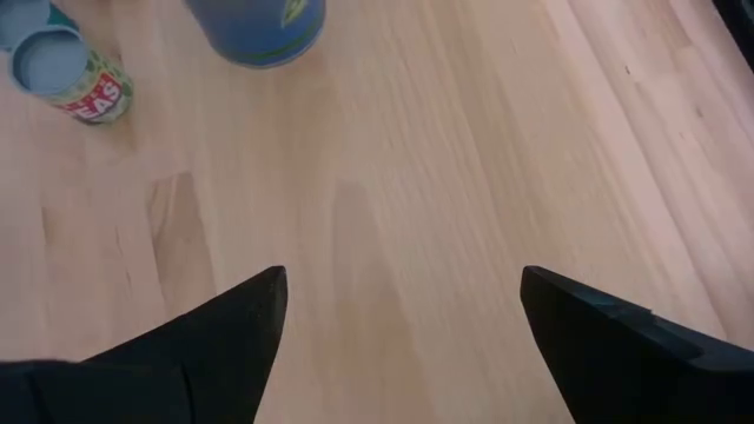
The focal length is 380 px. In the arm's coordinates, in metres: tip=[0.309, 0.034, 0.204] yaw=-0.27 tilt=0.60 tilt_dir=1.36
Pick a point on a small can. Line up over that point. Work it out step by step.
Small can: pixel (61, 71)
Going straight down, the gripper lands at: (403, 291)
Error right in the image ≈ -0.272 m
Error up in the image ≈ 0.182 m
Image right, in the arm's axes = (cos(yaw), sin(yaw)) = (cos(-0.27), sin(-0.27)) = (0.964, -0.267)
Image up, in the arm's axes = (-sin(yaw), cos(yaw)) = (0.267, 0.964)
Move = error right × image right + error up × image up = -0.272 × (0.964, -0.267) + 0.182 × (0.267, 0.964) = (-0.214, 0.248) m
Goal = tip + move = (0.309, 0.034) + (-0.214, 0.248) = (0.095, 0.282) m
Distance to move = √((-0.214)² + 0.248²) = 0.328 m
Lined up to begin with (within 0.02 m)? 0.328 ≥ 0.02, so no
